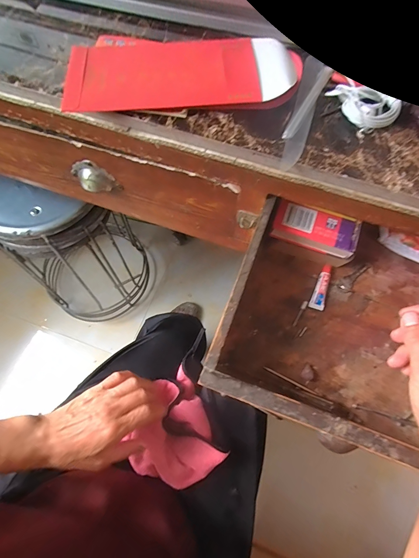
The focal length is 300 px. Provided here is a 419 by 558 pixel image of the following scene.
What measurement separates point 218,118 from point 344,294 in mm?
280

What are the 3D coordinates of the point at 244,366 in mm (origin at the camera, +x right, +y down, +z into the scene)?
(45, 113, 386)

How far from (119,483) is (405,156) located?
0.471 m

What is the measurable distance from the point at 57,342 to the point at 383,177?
4.174 feet

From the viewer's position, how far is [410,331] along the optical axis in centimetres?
28.1

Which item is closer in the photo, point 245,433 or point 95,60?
point 95,60

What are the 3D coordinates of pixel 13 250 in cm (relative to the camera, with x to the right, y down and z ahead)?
(-43.6, -6.3, 66.4)

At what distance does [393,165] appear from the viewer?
0.243 meters

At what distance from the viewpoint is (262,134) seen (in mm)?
254

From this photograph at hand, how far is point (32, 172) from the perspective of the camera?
1.483 ft

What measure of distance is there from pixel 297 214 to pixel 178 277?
75.0cm

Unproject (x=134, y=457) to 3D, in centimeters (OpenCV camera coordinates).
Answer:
(-10.5, 25.1, 41.8)

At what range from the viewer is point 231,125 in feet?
0.847

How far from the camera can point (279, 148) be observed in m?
0.248

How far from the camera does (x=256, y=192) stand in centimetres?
34.2

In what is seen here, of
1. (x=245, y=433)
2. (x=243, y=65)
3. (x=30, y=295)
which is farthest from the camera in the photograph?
(x=30, y=295)

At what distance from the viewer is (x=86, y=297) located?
101.7cm

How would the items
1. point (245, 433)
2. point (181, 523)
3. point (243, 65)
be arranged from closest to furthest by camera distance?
point (243, 65), point (181, 523), point (245, 433)

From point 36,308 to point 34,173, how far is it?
0.864m

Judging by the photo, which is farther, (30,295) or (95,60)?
(30,295)

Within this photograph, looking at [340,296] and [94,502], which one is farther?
[340,296]

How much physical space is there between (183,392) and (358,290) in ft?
1.038

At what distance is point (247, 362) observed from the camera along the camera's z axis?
0.388 m
